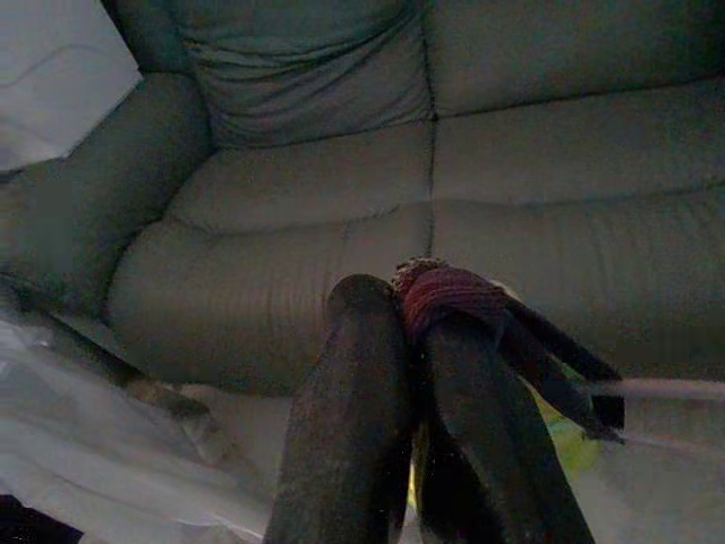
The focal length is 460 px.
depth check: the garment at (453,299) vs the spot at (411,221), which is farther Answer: The spot at (411,221).
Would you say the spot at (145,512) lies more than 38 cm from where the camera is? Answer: Yes.
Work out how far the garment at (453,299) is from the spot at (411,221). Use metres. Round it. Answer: 0.63 m.
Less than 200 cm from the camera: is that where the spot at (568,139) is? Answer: Yes.
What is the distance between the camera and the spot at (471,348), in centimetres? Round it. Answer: 7 cm.
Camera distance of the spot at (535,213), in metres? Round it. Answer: 0.65 m.
